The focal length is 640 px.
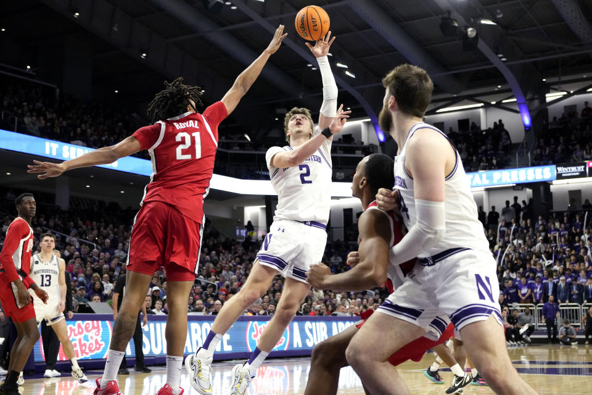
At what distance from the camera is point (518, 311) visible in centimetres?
2205

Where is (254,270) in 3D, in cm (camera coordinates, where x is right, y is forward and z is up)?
(-37, 565, -65)

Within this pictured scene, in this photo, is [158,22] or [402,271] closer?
[402,271]

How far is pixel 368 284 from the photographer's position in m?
3.31

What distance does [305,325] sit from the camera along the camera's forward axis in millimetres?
15258

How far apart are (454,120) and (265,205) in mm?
12718

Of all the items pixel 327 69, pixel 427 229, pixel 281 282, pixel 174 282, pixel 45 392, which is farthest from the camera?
pixel 281 282

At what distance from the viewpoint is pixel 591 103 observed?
35500 millimetres

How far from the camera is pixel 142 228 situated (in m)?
4.49

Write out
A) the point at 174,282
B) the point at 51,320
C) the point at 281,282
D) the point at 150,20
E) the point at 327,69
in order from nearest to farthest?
the point at 174,282 < the point at 327,69 < the point at 51,320 < the point at 281,282 < the point at 150,20

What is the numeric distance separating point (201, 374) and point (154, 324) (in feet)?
23.3

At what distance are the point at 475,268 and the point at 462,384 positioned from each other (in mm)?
4164

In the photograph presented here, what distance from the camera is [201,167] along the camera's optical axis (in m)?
4.84

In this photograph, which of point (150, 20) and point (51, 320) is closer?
point (51, 320)

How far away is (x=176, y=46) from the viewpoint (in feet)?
102

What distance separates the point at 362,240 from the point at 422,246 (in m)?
0.37

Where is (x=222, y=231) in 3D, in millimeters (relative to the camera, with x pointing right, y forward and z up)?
(-4581, 39656, -2127)

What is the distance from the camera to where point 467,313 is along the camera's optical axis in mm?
3166

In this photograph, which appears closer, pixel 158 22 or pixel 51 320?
pixel 51 320

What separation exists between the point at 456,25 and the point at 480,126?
50.5ft

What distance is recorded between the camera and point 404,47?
2780 centimetres

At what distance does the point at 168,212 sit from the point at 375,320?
1831 mm

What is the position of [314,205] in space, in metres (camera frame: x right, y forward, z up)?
(0.17, 5.87, -0.08)
